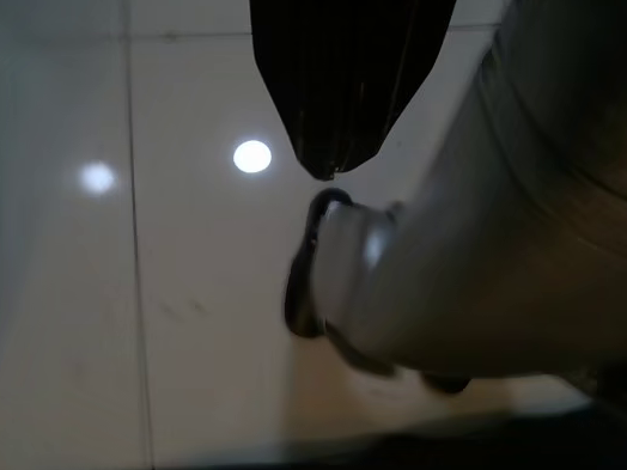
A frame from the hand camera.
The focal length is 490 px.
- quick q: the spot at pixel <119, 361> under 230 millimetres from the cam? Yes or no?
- no
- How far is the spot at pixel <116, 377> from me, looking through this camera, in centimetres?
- 56.3 centimetres
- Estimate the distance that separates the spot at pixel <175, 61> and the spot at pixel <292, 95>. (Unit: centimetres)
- 57.6 centimetres
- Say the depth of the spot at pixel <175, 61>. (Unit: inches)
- 23.4 inches
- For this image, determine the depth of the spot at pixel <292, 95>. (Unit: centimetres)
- 7.9 centimetres
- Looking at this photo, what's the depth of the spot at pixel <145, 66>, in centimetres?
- 59.0 centimetres
